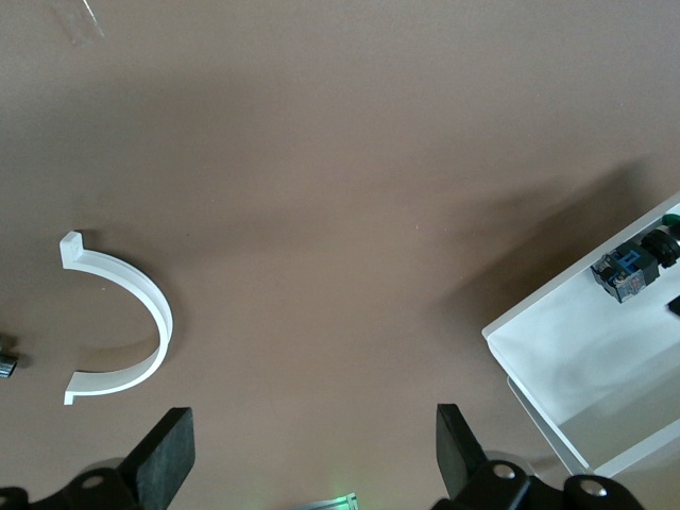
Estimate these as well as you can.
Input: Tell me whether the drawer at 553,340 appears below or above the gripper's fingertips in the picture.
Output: Above.
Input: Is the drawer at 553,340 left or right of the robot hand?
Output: Right.
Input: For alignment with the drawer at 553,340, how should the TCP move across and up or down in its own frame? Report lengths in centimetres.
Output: 26.0 centimetres to the right, 6.3 centimetres down.
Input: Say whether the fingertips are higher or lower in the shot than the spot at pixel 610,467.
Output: Higher.
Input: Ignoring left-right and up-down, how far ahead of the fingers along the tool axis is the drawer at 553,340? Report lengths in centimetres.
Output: 32.0 centimetres.
